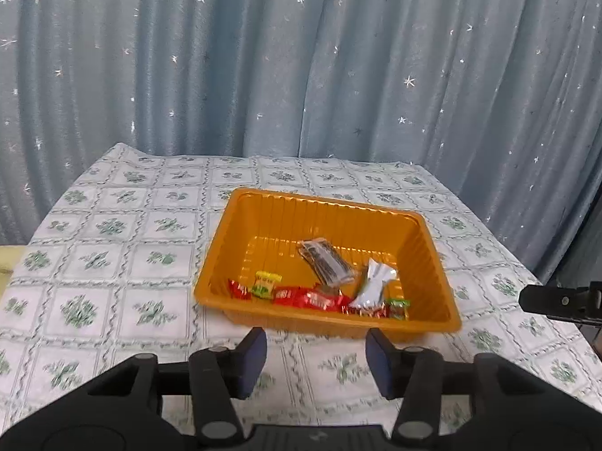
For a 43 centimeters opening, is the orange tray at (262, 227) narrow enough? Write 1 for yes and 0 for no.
1
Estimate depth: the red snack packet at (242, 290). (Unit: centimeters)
about 36.8 centimeters
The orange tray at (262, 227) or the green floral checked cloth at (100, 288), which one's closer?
the green floral checked cloth
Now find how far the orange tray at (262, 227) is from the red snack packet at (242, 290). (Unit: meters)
about 0.130 meters
